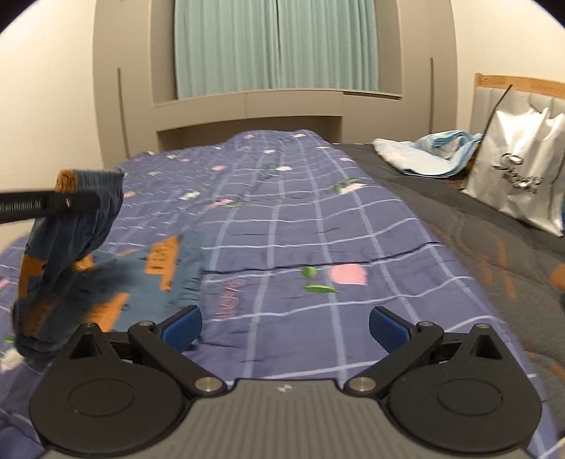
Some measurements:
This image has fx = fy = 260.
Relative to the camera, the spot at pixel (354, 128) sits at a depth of 1.7 m.
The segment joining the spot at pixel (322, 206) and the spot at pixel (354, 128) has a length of 1.5 m.
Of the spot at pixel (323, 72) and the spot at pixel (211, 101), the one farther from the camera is the spot at pixel (323, 72).
